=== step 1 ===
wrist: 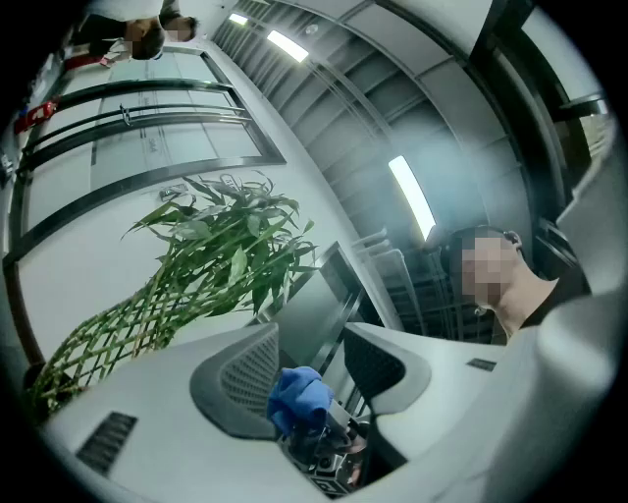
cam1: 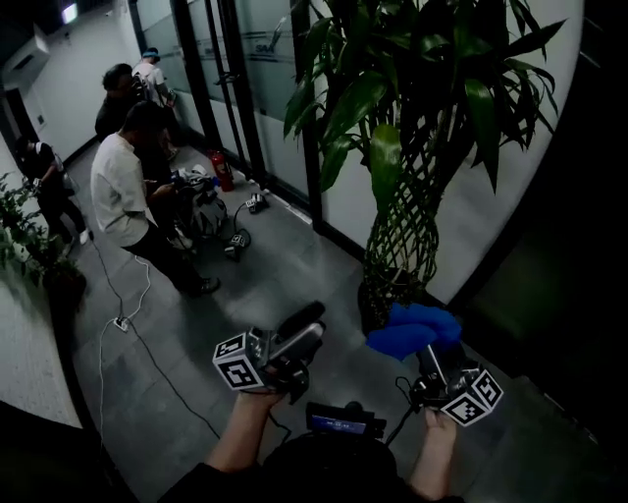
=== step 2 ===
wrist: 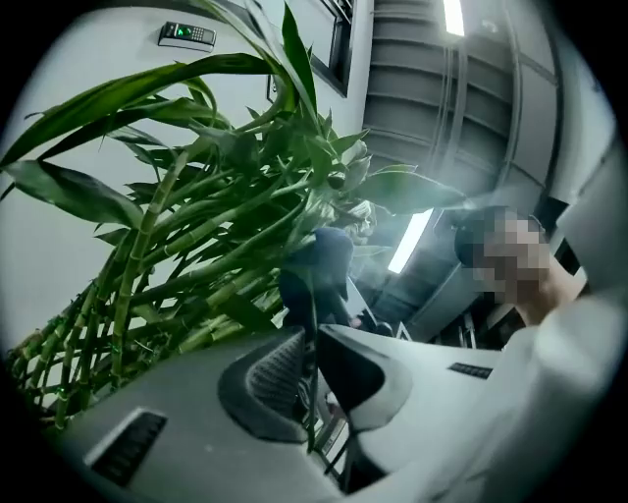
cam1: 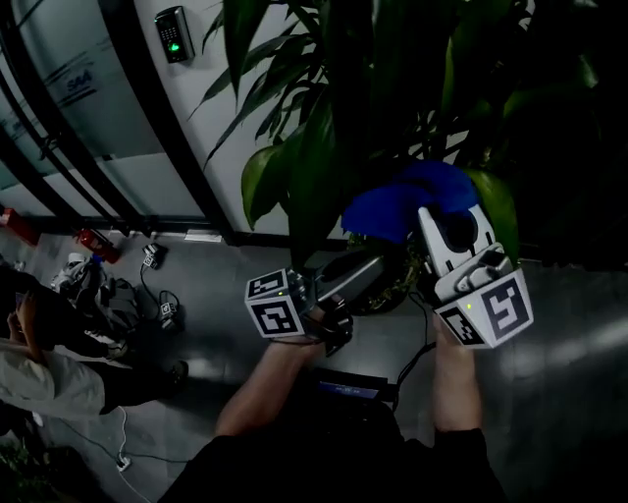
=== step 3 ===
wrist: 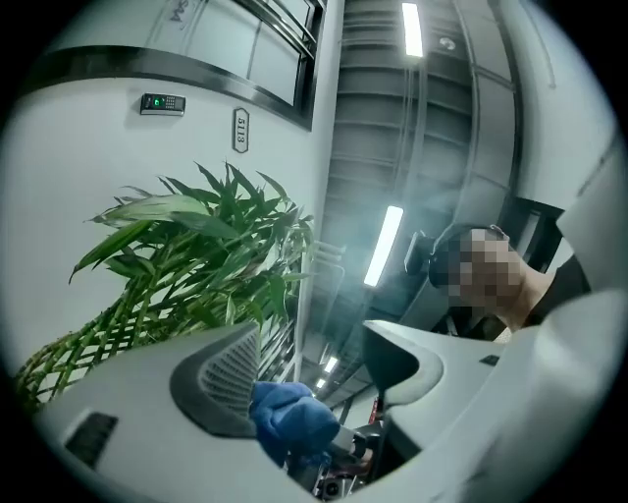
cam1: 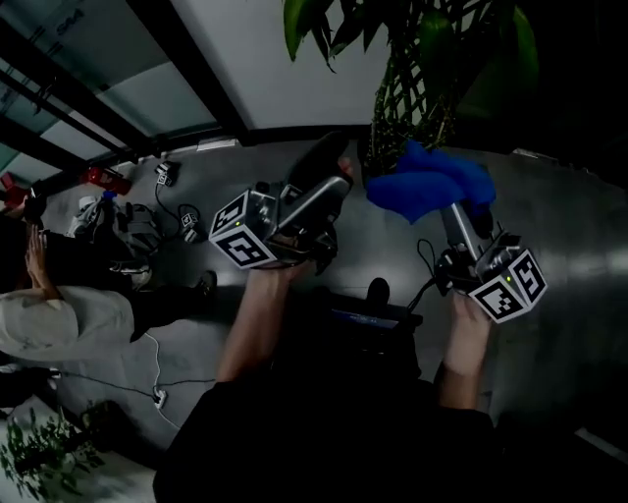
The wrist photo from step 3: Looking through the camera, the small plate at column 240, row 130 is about 0.7 m away.
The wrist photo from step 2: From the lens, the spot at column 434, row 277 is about 2.2 m away.
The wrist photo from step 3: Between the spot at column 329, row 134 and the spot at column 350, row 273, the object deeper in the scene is the spot at column 350, row 273.
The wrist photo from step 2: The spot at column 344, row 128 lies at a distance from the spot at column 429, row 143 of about 1.2 m.
